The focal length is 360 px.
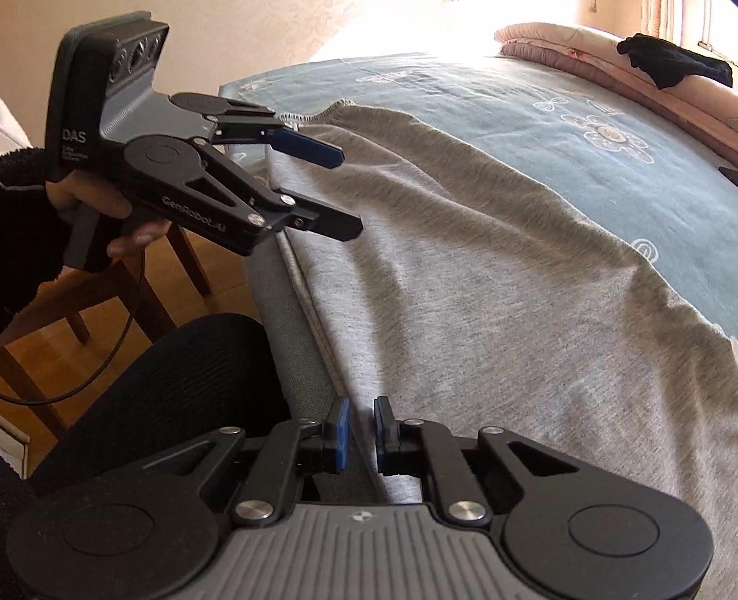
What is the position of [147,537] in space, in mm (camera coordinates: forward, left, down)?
(41, 36, 38)

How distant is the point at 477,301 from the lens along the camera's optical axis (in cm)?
21.1

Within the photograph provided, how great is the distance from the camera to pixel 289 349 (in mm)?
211

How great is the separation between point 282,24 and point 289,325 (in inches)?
58.16

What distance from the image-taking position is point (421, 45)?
4.470 ft

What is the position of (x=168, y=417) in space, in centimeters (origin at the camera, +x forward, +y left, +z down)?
(19.8, 13.0, 7.4)

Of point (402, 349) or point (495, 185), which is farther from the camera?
point (495, 185)

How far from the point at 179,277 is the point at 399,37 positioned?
4.468 ft

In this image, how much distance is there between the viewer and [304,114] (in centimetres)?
50.4

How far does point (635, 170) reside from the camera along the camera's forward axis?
0.355m

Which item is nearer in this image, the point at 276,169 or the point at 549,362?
the point at 549,362

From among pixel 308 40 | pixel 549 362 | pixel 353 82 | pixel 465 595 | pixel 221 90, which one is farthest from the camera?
pixel 308 40

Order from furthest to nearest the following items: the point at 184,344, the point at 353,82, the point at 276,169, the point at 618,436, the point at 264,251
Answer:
the point at 353,82
the point at 276,169
the point at 264,251
the point at 184,344
the point at 618,436

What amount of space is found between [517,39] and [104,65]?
53.04 inches

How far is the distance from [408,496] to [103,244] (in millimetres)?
233

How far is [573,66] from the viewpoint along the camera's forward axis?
2.647ft

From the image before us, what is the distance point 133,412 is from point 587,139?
1.994 ft

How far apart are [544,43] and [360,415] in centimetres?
129.6

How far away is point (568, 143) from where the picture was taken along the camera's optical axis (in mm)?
396

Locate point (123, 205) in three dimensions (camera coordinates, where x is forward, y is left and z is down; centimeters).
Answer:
(16.4, 13.8, -5.6)

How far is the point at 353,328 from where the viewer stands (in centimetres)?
20.0

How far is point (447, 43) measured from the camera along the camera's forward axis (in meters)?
1.385

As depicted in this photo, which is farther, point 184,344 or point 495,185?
point 495,185
